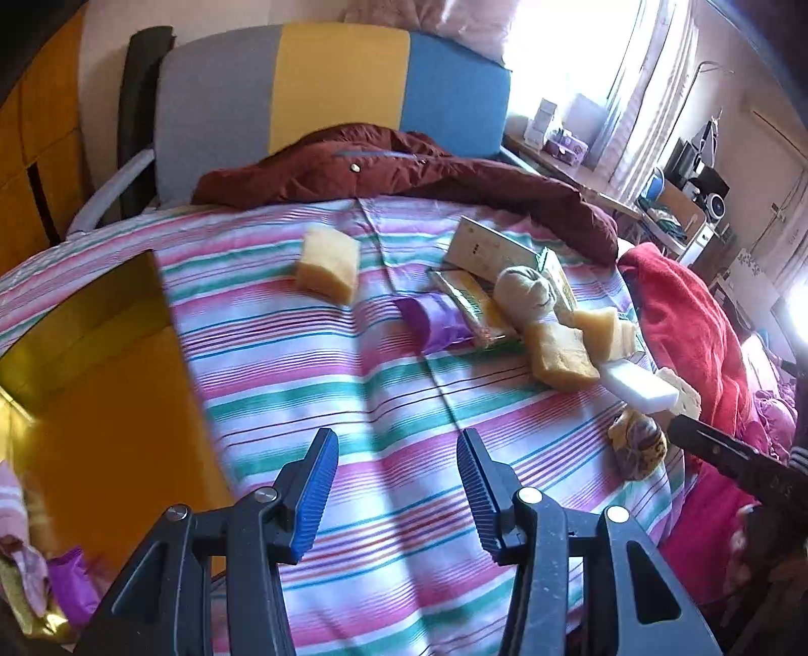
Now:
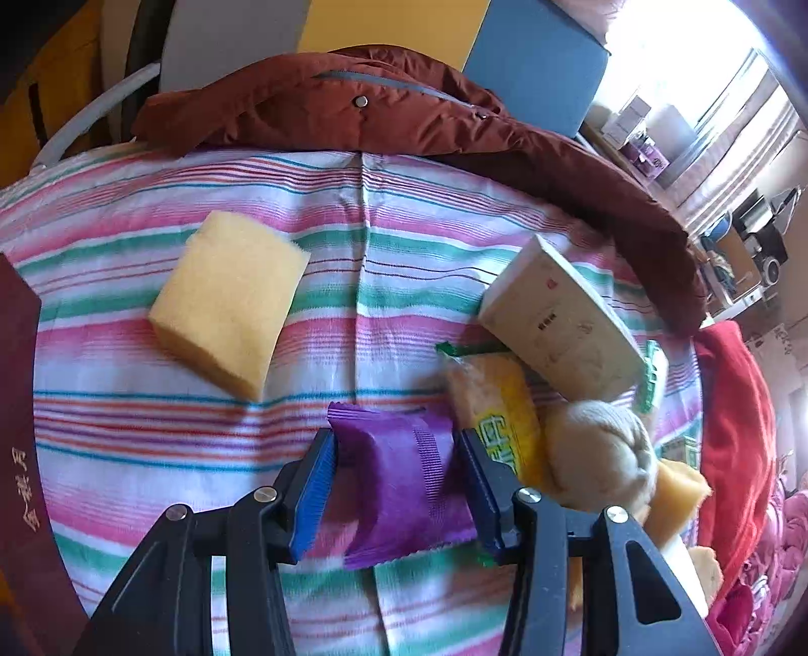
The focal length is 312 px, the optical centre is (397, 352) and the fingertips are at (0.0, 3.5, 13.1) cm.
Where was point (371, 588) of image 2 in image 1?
[429, 374]
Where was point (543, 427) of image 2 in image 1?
[490, 296]
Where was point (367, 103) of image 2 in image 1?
[358, 168]
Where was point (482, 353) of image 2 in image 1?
[449, 270]
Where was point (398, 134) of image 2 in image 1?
[378, 183]
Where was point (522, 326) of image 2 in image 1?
[466, 256]
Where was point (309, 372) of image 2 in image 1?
[371, 289]
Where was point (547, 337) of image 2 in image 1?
[479, 257]
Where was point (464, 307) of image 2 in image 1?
[436, 259]
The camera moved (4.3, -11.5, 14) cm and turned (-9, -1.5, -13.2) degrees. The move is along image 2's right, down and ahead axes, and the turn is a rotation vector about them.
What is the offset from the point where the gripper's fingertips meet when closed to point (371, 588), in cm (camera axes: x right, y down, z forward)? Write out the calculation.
Same point in image 1: (429, 374)
Lens distortion: too large to triangulate
Estimated depth ≈ 10.3 cm
Right of the camera ≈ -1.1 cm
Down from the camera ≈ 9.9 cm
Offset = (right, down, depth) − fingertips = (-1.1, 9.9, 10.3) − (0.0, 3.5, 13.1) = (-1.1, 6.4, -2.8) cm
Between the fingers? no
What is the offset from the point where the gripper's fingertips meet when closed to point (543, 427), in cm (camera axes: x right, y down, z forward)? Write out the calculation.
Same point in image 1: (490, 296)
Lens distortion: too large to triangulate
Estimated depth ≈ 14.3 cm
Right of the camera ≈ 7.4 cm
Down from the camera ≈ 3.8 cm
Offset = (right, down, depth) − fingertips = (7.4, 3.8, 14.3) − (0.0, 3.5, 13.1) = (7.4, 0.3, 1.2) cm
Between the fingers? no
